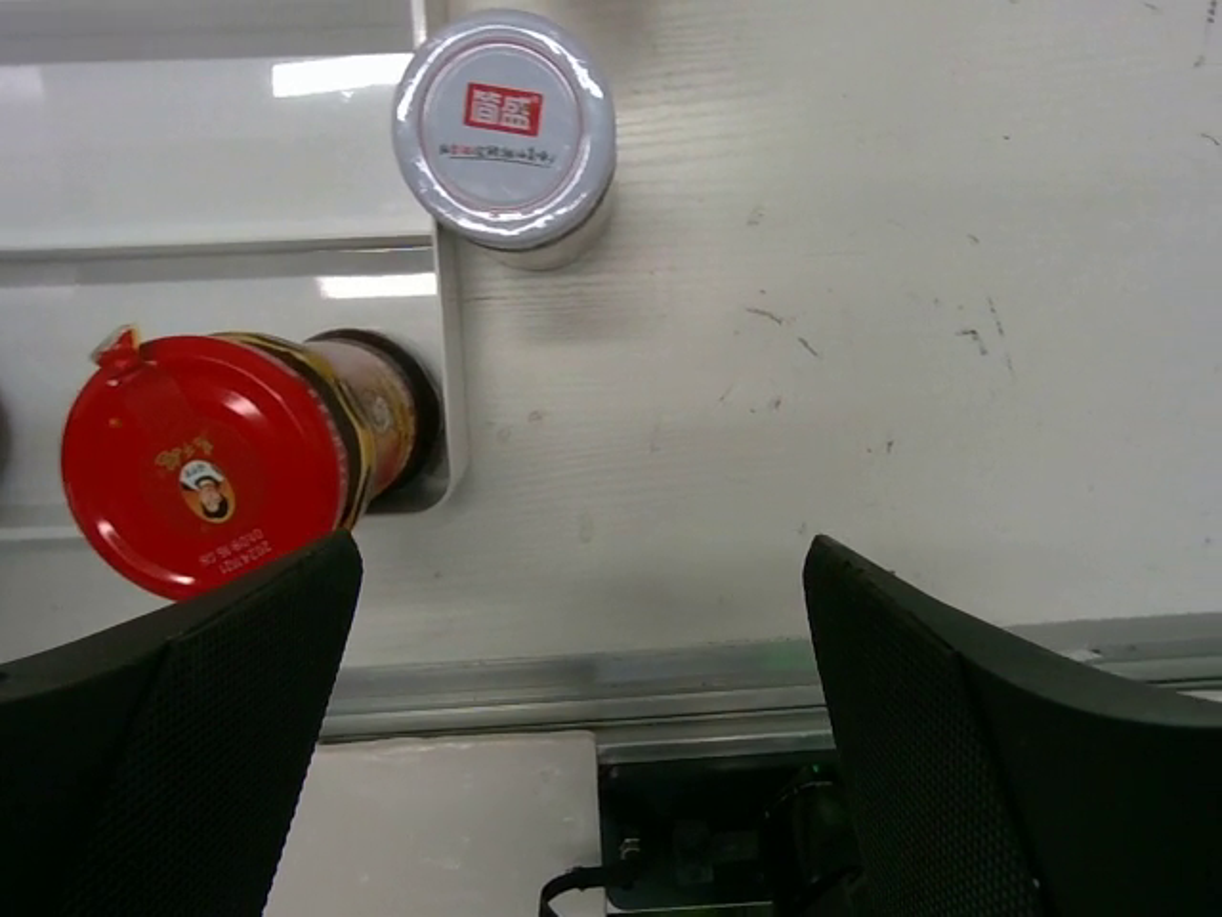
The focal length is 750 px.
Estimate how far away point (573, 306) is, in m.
0.303
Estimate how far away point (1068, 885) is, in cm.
6.8
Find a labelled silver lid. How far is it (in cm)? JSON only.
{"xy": [503, 100], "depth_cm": 20.1}
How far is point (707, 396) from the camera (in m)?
0.311
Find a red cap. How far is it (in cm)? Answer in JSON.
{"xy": [205, 459], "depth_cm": 16.9}
